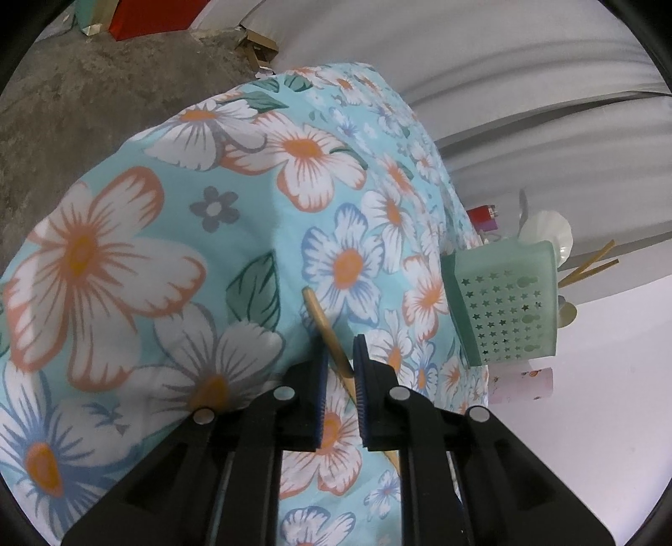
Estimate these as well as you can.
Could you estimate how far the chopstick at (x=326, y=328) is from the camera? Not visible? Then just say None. Approx. 10.7 cm.
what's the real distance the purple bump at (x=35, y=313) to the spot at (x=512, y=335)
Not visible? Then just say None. None
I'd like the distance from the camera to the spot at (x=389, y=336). Approx. 14.8 cm.
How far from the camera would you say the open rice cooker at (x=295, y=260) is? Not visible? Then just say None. None
